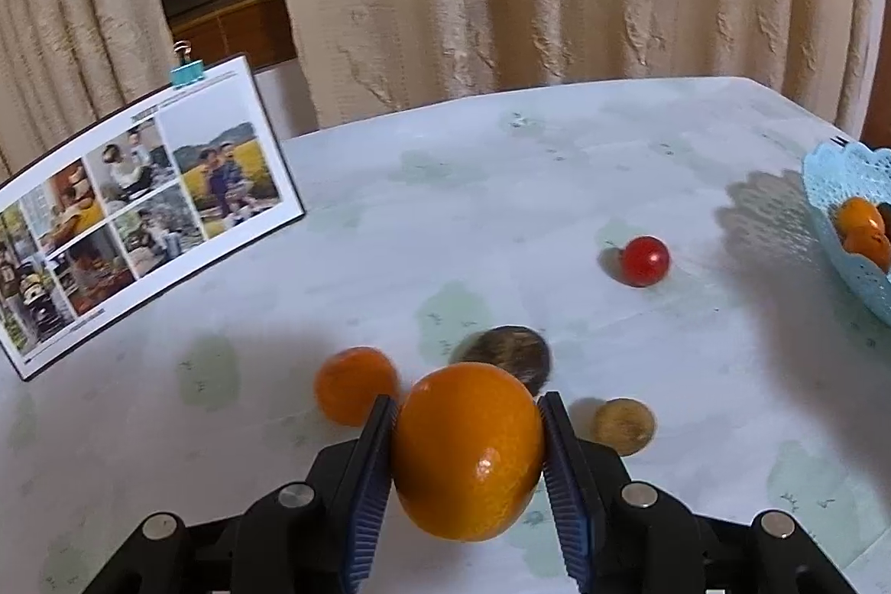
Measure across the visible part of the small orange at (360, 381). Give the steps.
Physical span ≈ 4.0 cm
Edge pixels: (318, 409), (391, 361)
Apparent span = √((391 - 318)² + (409 - 361)²) = 87 px
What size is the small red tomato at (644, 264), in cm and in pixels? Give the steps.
Physical span ≈ 2.8 cm
Edge pixels: (644, 236), (644, 286)
Apparent span = 286 - 236 = 50 px
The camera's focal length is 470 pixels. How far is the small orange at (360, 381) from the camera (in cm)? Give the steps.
Depth = focal length · physical span / apparent span = 470 · 4.0 / 87 = 21.6 cm
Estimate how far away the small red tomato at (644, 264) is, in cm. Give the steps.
Depth = focal length · physical span / apparent span = 470 · 2.8 / 50 = 26.3 cm
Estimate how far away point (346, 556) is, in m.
0.065
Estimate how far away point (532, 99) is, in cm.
45.2
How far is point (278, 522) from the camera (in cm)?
6.7
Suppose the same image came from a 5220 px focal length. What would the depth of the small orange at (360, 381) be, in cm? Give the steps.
Depth = focal length · physical span / apparent span = 5220 · 4.0 / 87 = 240.0 cm
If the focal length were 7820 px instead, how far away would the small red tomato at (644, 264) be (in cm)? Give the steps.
Depth = focal length · physical span / apparent span = 7820 · 2.8 / 50 = 437.9 cm
